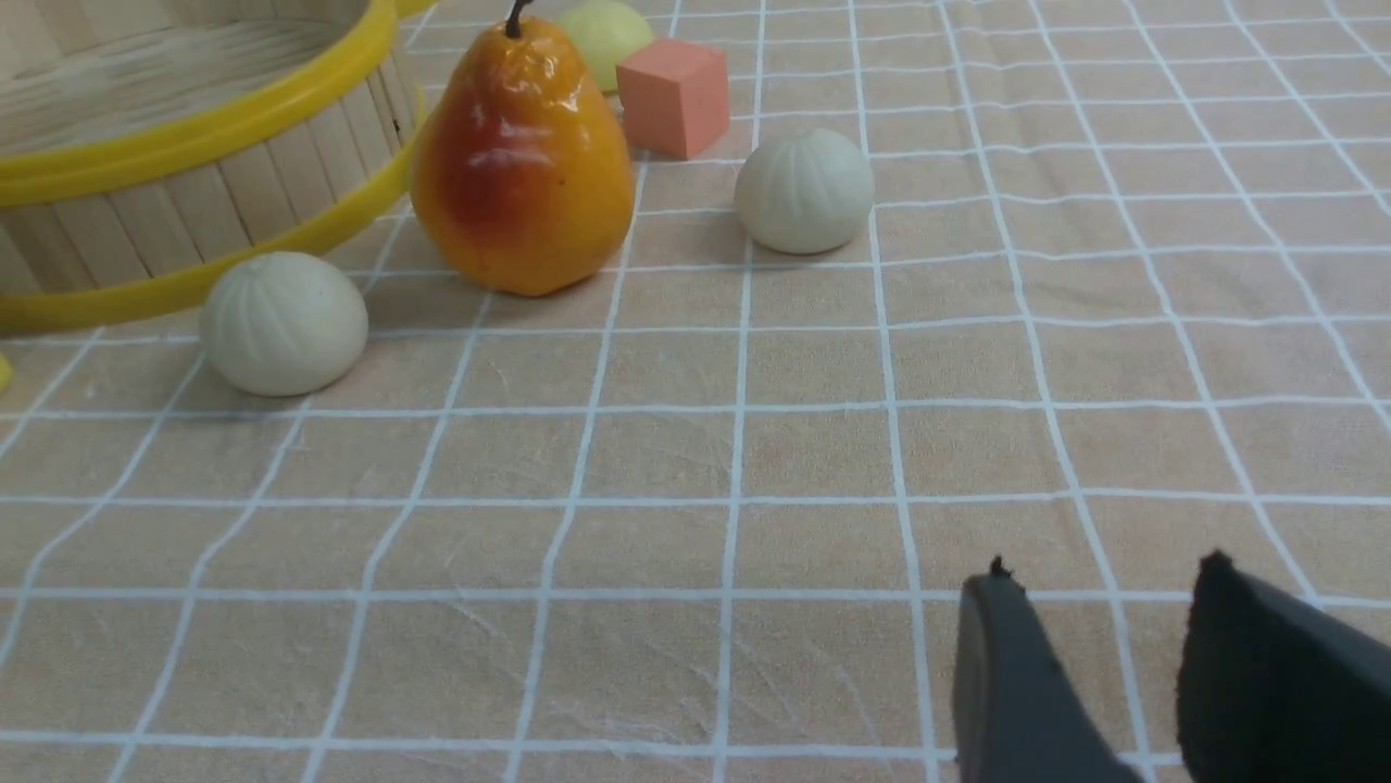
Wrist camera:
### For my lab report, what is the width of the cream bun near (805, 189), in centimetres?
5.0 centimetres.

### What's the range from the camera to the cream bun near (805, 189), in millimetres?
345 millimetres.

